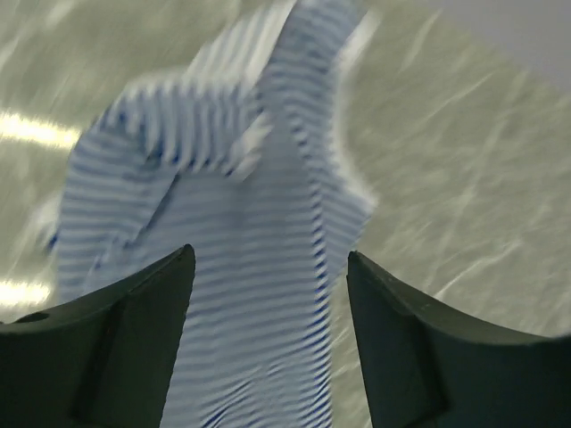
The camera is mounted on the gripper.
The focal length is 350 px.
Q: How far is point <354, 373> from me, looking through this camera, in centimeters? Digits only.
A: 35.5
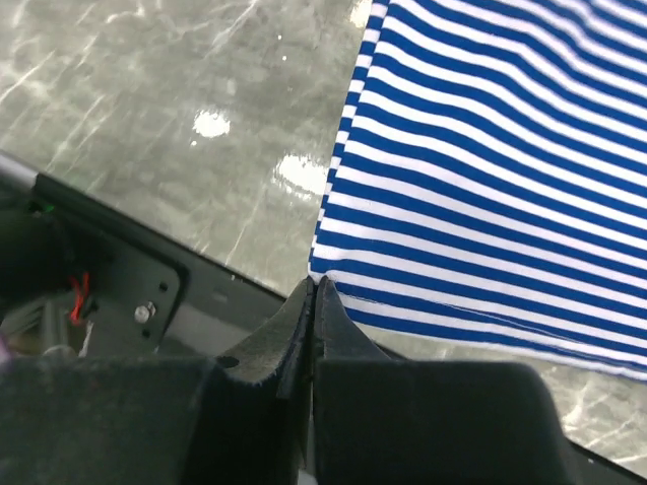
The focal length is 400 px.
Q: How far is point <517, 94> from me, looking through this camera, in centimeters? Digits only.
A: 19.6
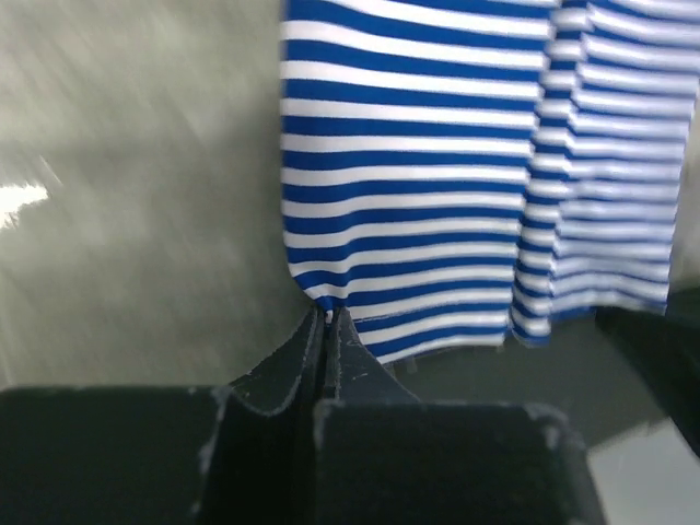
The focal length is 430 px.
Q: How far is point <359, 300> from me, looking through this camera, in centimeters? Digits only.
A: 16.0
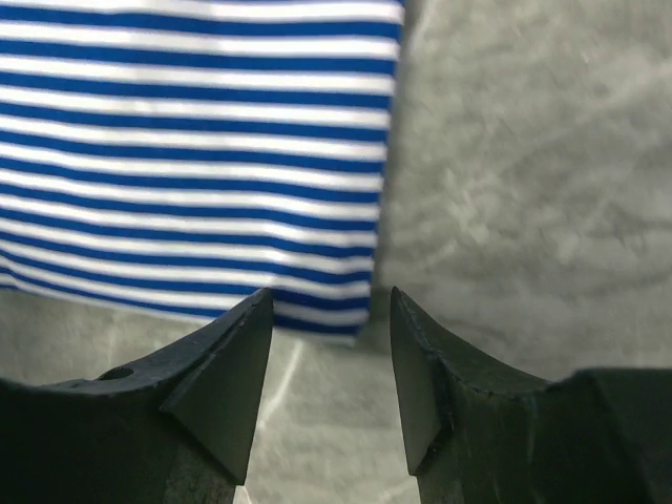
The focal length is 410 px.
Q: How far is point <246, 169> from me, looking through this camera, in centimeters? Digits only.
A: 13.8
